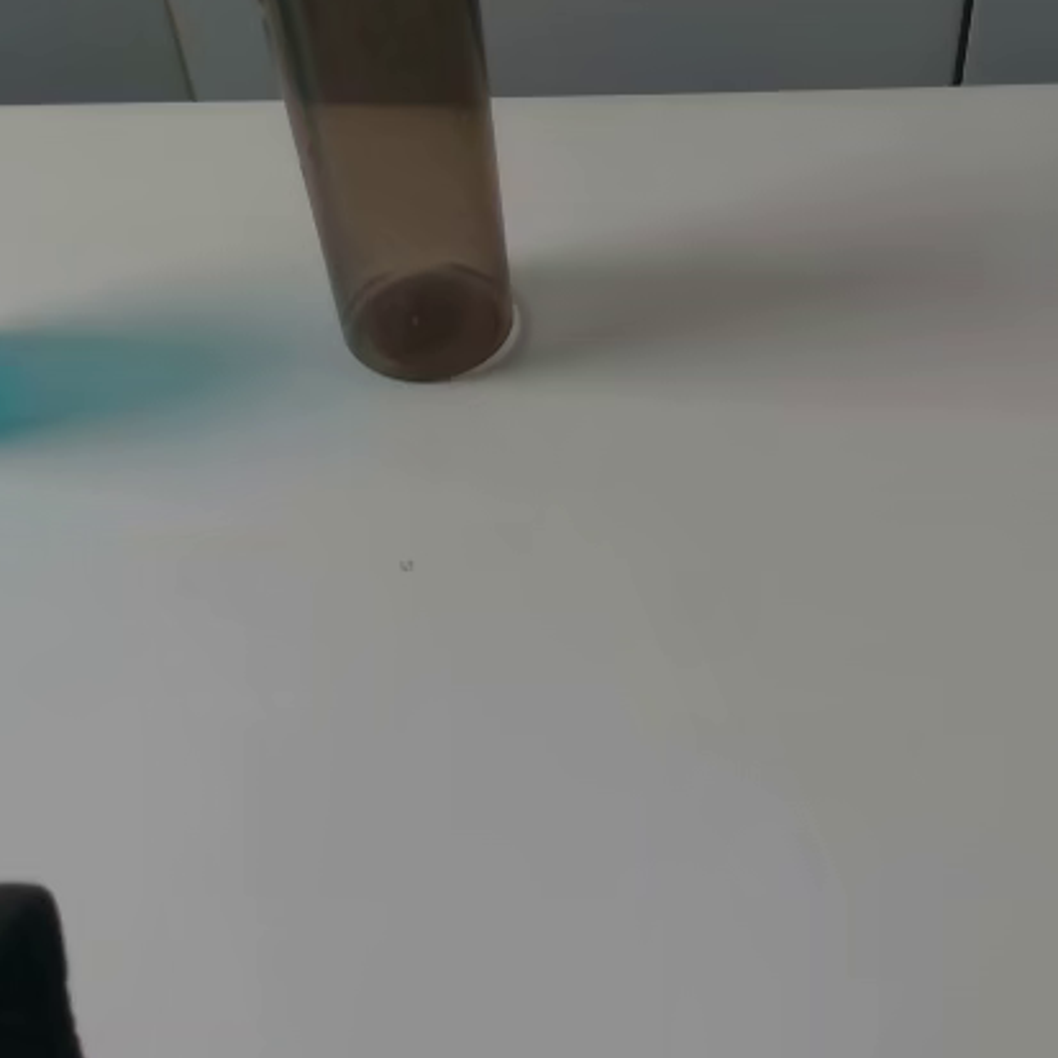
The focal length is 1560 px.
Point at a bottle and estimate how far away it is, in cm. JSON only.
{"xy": [390, 147], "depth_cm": 38.9}
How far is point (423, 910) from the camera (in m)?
0.335
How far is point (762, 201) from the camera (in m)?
0.515
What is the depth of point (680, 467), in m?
0.427
